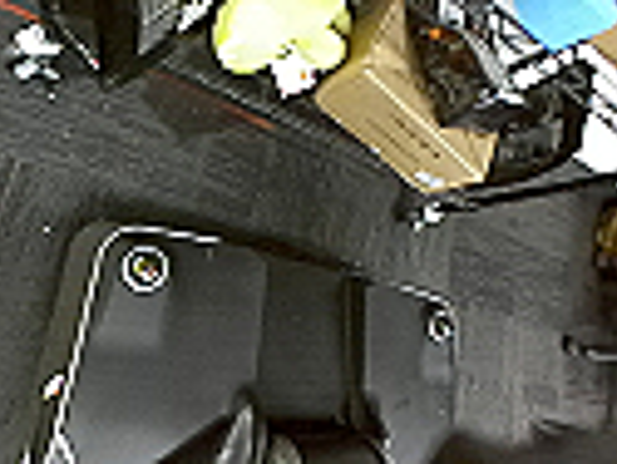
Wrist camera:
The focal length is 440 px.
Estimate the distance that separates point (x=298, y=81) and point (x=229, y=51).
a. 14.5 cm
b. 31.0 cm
a

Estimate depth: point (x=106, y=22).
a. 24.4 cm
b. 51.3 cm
b

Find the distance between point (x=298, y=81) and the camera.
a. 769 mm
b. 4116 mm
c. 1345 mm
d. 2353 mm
a

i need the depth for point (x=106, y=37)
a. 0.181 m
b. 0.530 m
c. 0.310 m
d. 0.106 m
b

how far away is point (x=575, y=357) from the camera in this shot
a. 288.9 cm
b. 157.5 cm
b

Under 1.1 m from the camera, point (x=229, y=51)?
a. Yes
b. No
a

